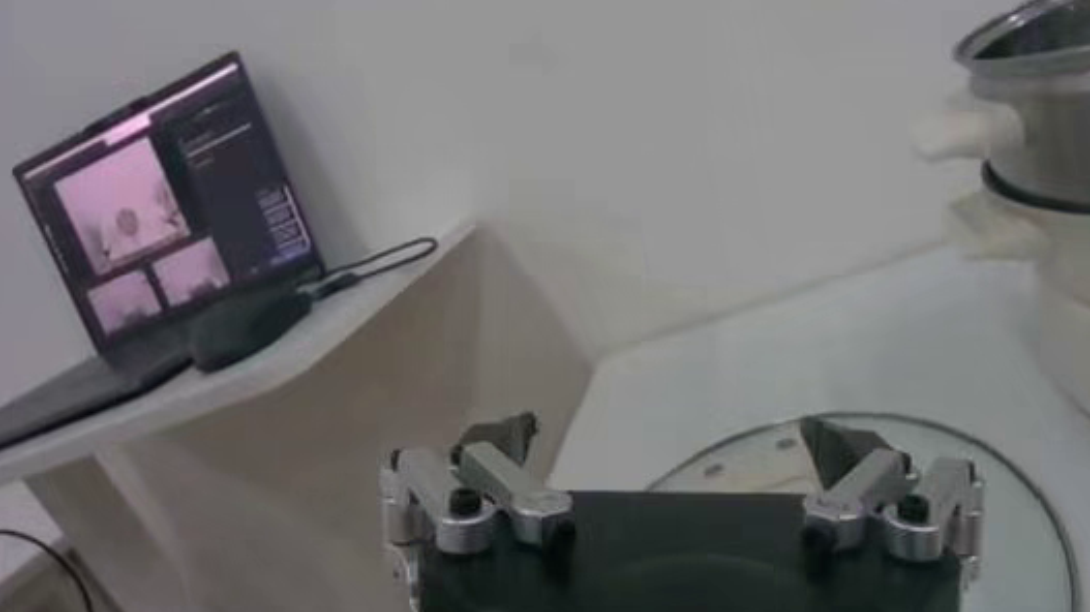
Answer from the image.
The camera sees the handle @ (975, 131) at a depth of 331 millimeters.
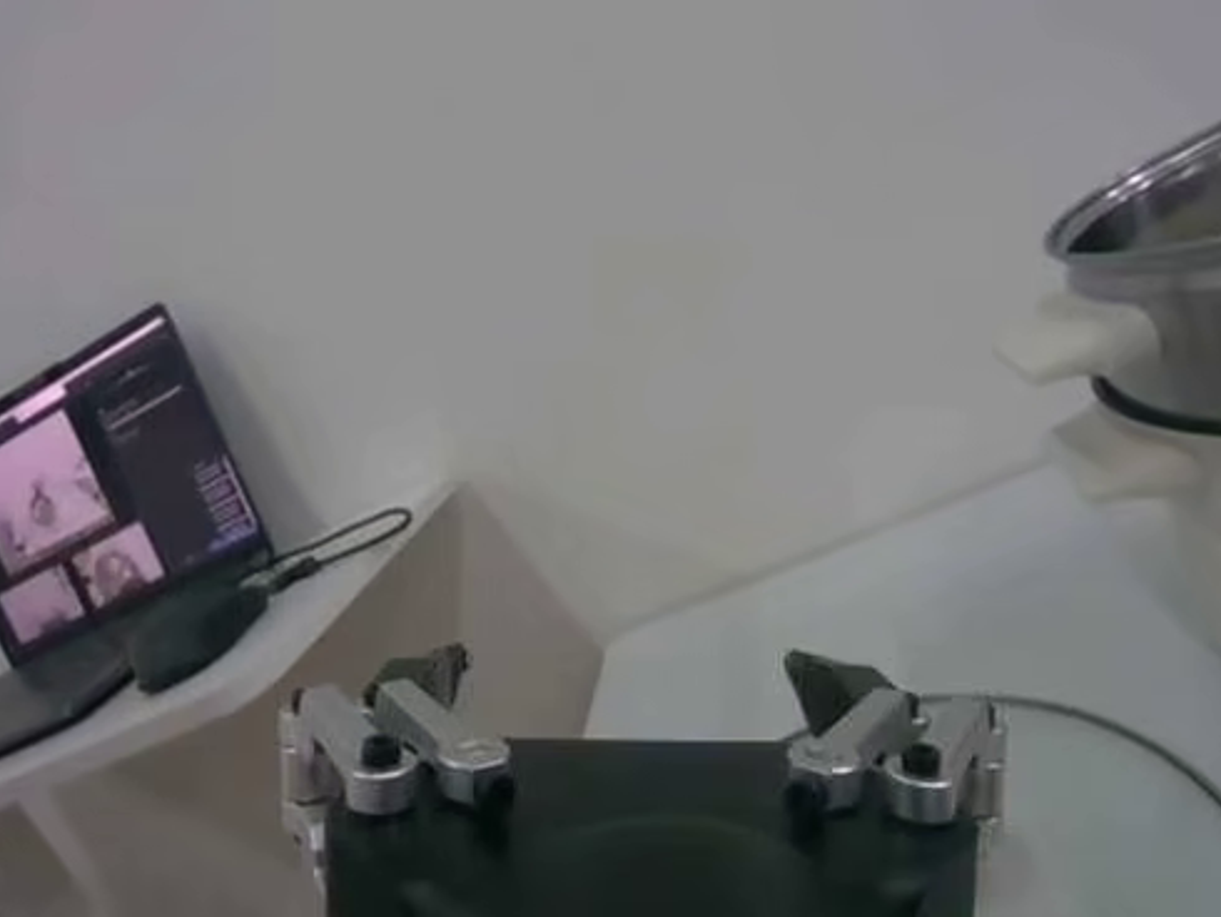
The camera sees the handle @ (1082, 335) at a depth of 323 millimeters.
